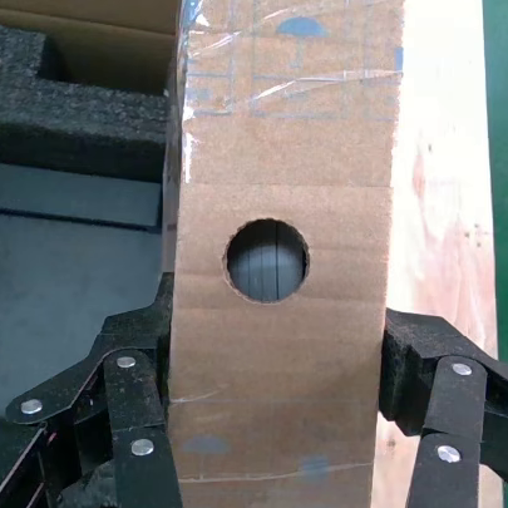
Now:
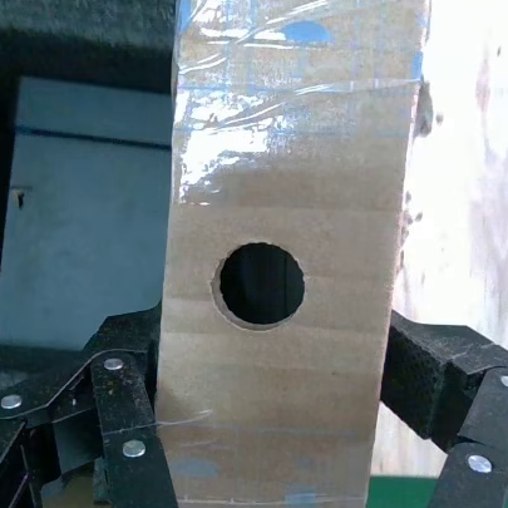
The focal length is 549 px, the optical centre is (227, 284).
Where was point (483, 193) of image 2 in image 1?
[426, 274]
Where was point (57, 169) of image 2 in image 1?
[17, 246]
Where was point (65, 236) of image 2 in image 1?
[23, 308]
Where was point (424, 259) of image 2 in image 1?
hidden
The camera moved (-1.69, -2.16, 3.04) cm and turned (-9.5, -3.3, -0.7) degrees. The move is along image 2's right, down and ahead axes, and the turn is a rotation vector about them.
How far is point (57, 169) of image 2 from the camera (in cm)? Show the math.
In image 1: (17, 246)
Lens distortion: small
Corrected for the turn = (17, 246) rotated by (9.5, 3.3, 0.7) degrees = (49, 152)
Disparity in y = 152 − 169 = -17 px
Pixels from centre = 152 − 284 = -132 px
Depth = (focal length × move down − pixels from centre × move ahead) / disparity = (549 × (-2.16) − (-132) × 3.04) / (-17) = (-1185.84 − (-401.28)) / (-17) = -784.56 / (-17) = 46.2 cm
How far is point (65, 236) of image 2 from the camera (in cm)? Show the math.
In image 1: (23, 308)
Lens distortion: small
Corrected for the turn = (23, 308) rotated by (9.5, 3.3, 0.7) degrees = (57, 215)
Disparity in y = 215 − 236 = -21 px
Pixels from centre = 215 − 284 = -69 px
Depth = (focal length × move down − pixels from centre × move ahead) / disparity = (549 × (-2.16) − (-69) × 3.04) / (-21) = (-1185.84 − (-209.76)) / (-21) = -976.08 / (-21) = 46.5 cm
